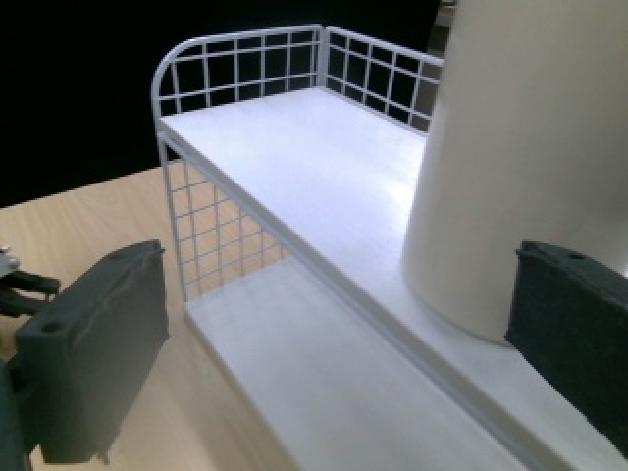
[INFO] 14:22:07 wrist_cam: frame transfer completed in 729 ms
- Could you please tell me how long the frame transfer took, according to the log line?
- It took 729 ms.
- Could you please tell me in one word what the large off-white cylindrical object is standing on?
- Shelf
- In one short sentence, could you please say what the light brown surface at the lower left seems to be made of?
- It seems to be made of wood or a wood-look laminate.
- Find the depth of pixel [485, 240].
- 13.9 cm.
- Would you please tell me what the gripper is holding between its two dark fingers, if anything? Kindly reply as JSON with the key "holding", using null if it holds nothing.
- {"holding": null}
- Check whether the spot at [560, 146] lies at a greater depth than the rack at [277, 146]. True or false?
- False.
